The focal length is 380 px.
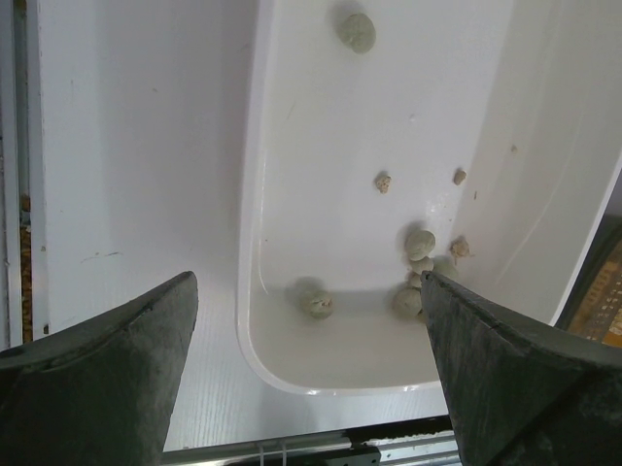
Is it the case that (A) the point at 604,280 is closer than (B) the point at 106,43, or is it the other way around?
(B) the point at 106,43

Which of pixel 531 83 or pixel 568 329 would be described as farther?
pixel 568 329

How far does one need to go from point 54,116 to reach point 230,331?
0.758 ft

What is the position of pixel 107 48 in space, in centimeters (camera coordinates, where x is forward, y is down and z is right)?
(26.5, -13.2, -14.6)

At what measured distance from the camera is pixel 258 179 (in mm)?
323

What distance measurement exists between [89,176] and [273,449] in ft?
1.16

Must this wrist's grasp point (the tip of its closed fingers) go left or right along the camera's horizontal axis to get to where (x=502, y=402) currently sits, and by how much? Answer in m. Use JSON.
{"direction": "right", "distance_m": 0.045}

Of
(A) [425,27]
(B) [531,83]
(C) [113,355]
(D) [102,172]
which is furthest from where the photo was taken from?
(B) [531,83]

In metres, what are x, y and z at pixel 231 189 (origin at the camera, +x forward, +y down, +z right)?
(0.323, -0.038, -0.070)

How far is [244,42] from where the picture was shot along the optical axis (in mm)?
290

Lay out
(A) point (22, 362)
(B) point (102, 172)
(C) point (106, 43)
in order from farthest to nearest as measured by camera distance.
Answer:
(B) point (102, 172), (C) point (106, 43), (A) point (22, 362)

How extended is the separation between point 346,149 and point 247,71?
108 millimetres

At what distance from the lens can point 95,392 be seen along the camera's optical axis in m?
0.08

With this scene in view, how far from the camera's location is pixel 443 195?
392 mm

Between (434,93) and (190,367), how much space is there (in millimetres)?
352

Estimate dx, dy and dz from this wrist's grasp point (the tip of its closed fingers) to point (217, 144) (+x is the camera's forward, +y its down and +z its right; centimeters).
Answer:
(15.8, -9.2, -7.7)

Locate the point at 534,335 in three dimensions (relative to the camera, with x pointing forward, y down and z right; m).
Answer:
(0.083, 0.023, 0.049)

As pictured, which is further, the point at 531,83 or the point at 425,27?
the point at 531,83

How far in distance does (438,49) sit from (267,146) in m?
0.18

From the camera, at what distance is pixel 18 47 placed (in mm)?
262

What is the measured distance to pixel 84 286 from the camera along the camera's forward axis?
1.026 feet

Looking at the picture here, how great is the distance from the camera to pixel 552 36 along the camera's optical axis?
0.37 meters

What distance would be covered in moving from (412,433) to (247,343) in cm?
34.1

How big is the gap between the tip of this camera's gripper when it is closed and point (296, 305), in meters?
0.23

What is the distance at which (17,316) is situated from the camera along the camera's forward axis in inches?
12.59

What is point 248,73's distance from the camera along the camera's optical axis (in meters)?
0.29

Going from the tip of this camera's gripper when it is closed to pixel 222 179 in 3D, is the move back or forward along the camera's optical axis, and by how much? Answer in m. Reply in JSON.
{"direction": "forward", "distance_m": 0.168}
